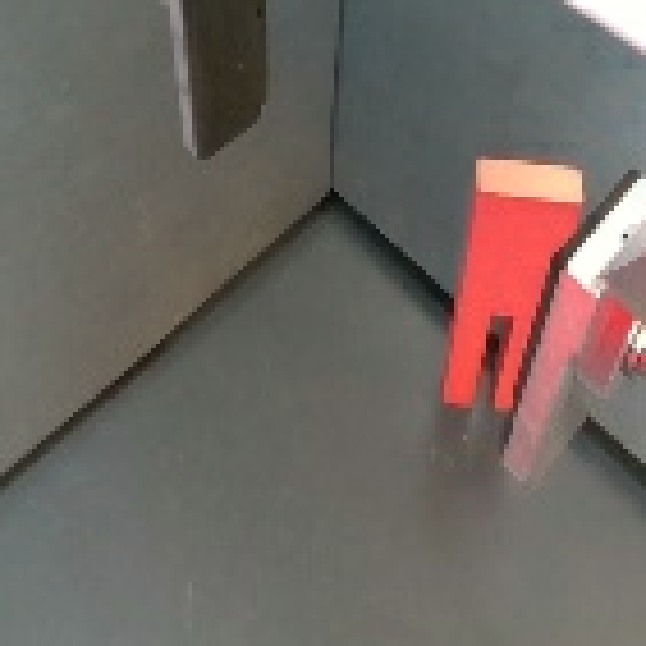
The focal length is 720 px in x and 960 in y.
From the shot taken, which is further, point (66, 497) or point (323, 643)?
point (66, 497)

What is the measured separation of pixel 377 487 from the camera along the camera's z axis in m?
0.328

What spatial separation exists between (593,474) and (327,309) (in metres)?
0.146

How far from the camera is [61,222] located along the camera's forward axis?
1.107ft

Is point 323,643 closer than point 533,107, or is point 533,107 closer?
point 323,643

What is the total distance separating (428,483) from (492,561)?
0.039 meters

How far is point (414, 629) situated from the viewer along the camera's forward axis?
0.961 feet

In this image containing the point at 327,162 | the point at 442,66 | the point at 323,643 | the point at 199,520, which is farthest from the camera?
the point at 327,162

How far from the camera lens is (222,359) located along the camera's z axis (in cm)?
36.5

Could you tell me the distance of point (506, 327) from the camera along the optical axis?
0.336 m

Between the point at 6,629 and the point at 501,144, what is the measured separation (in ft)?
0.940

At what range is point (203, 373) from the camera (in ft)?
1.183

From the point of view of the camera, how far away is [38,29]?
1.096ft

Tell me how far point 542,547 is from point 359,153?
0.191 m

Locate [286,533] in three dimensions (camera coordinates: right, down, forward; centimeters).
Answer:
(-1.6, 7.0, 31.5)

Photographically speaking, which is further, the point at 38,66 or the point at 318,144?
the point at 318,144

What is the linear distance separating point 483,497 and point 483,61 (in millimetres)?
169

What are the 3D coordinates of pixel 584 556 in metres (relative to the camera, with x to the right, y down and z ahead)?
(0.115, 0.077, 0.311)

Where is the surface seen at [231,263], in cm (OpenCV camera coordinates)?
(-4.8, -2.3, 38.3)

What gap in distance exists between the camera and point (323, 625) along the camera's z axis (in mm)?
293

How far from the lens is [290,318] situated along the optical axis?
0.380m

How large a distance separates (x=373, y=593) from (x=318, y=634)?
0.090 ft

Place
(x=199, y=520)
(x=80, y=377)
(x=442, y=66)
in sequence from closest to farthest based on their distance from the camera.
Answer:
(x=199, y=520), (x=80, y=377), (x=442, y=66)
